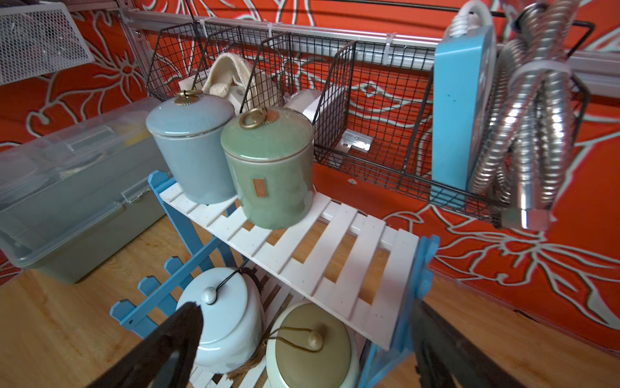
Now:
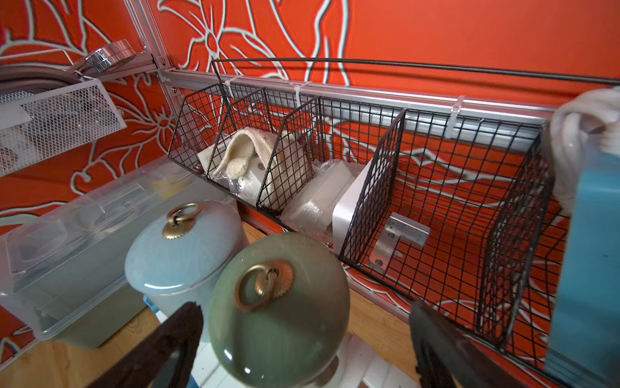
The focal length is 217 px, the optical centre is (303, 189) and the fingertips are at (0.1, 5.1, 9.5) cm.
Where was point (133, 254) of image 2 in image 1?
[154, 114]
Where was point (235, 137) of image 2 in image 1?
[217, 61]
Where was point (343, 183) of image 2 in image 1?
[309, 103]
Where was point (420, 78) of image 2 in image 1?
[368, 18]
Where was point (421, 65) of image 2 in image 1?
[369, 1]
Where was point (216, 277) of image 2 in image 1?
[218, 132]
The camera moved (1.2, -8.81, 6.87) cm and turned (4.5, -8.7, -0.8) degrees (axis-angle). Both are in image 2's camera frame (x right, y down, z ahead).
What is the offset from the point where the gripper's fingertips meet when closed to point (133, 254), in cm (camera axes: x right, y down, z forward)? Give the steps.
In image 1: (154, 114)
Lens distortion: small, but non-square pixels can throw off triangulation
Depth by eye ≈ 15.0 cm
Right of the camera ≈ -11.7 cm
Down from the camera ≈ 4.2 cm
Offset = (right, down, depth) - fingertips = (-11.7, 4.2, 15.0) - (0.1, 5.1, 9.5) = (-11.8, -0.9, 5.5) cm
Between the fingers? no
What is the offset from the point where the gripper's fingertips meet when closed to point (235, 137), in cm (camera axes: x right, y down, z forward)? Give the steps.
In image 1: (217, 61)
Lens distortion: small, but non-square pixels can throw off triangulation
Depth by eye ≈ 27.6 cm
Right of the camera ≈ -8.6 cm
Down from the camera ≈ -6.1 cm
Offset = (right, down, depth) - fingertips = (-8.6, -6.1, 27.6) - (0.1, 5.1, 9.5) = (-8.7, -11.2, 18.1) cm
Between the fingers? no
